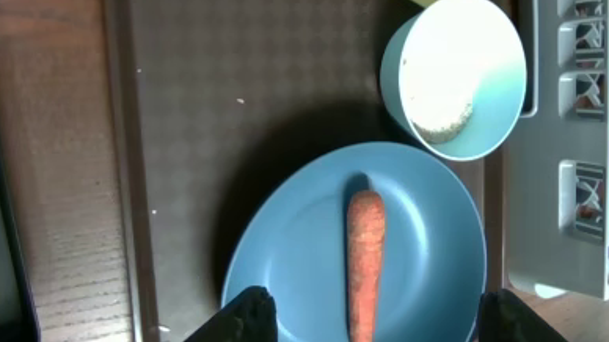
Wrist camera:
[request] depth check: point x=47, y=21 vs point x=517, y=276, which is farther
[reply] Point x=517, y=276 is more distant.
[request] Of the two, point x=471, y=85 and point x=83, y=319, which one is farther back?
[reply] Point x=471, y=85 lies farther out.
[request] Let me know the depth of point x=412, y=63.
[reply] Roughly 36.9 centimetres from the viewpoint.
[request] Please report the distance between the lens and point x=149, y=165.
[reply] 32.2 centimetres from the camera.
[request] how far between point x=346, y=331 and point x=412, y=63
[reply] Close to 20.6 centimetres.
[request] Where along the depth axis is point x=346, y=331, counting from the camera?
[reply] Point x=346, y=331 sits about 38.9 centimetres away.
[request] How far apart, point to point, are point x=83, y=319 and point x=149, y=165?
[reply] My estimate is 9.6 centimetres.
